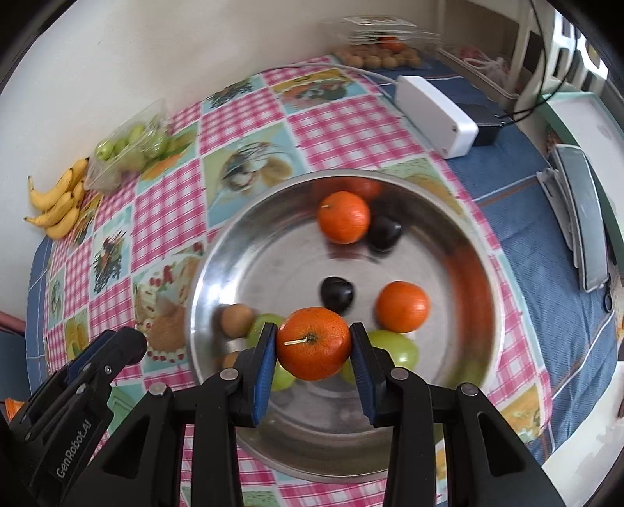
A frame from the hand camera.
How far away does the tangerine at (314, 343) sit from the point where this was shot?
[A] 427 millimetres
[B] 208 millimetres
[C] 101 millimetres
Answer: C
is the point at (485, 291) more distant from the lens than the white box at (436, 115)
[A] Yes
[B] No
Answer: B
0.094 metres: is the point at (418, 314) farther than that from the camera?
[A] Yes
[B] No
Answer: A
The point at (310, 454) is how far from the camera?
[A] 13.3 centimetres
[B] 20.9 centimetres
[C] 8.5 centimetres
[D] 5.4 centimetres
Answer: A
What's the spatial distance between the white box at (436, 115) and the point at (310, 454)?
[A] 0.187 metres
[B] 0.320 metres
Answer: B
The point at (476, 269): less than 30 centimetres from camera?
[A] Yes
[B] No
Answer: A
